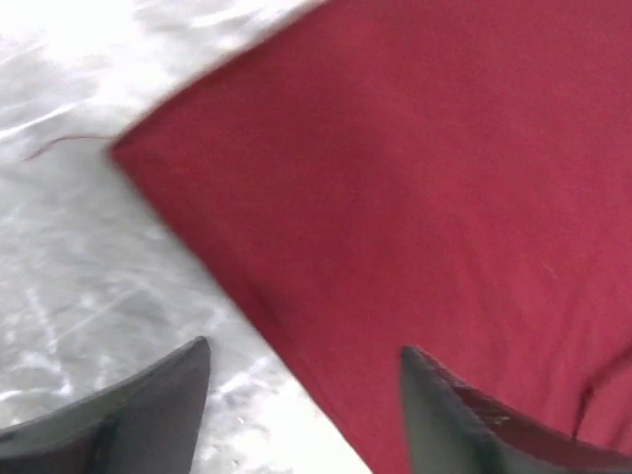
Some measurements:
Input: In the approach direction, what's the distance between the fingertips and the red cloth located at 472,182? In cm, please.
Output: About 11.9 centimetres along the axis.
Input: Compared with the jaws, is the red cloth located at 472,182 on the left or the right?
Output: Easy: right.
